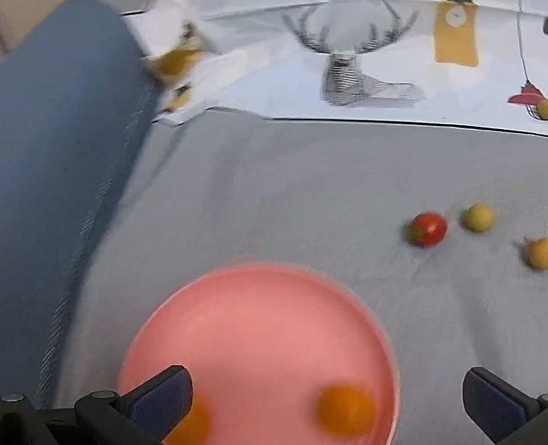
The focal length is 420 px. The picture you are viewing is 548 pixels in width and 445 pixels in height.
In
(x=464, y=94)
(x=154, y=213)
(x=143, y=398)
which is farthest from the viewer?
(x=464, y=94)

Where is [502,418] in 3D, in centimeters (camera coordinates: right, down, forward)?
(6.3, 5.4, 9.3)

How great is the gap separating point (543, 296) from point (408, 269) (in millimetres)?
123

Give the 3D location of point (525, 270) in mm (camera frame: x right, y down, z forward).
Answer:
(219, 38, 315)

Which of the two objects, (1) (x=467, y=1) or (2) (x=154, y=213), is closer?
(2) (x=154, y=213)

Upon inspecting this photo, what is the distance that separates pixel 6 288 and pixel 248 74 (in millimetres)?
403

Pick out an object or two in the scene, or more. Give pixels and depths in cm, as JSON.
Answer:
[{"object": "pink plate", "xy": [258, 321], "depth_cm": 31.5}, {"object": "blue armrest", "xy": [17, 165], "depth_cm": 30.0}, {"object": "red tomato", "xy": [427, 229], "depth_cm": 34.0}]

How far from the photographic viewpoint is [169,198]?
1.342 ft

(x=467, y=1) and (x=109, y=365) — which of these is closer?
(x=109, y=365)

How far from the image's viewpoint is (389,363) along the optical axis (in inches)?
10.39

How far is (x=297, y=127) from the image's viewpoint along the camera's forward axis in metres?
0.467

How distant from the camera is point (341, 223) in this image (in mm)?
378

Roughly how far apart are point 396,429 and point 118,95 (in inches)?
17.08

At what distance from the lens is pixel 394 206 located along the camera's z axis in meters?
0.382

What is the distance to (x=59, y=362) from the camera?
0.297 m

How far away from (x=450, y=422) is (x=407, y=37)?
488 millimetres

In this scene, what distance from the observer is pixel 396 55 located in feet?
1.689

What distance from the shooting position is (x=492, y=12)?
480 millimetres
